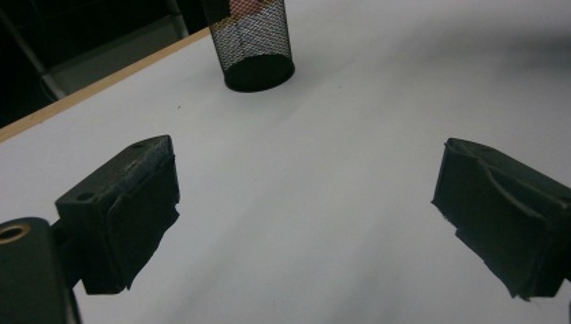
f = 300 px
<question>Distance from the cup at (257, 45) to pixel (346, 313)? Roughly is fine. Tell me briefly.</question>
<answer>Best guess: 249 mm.</answer>
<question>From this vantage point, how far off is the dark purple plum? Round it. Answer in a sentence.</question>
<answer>This image doesn't seem to have a dark purple plum in it.</answer>
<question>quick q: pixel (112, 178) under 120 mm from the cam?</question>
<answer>Yep.</answer>
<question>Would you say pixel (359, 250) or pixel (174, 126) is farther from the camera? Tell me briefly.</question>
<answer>Pixel (174, 126) is farther.</answer>
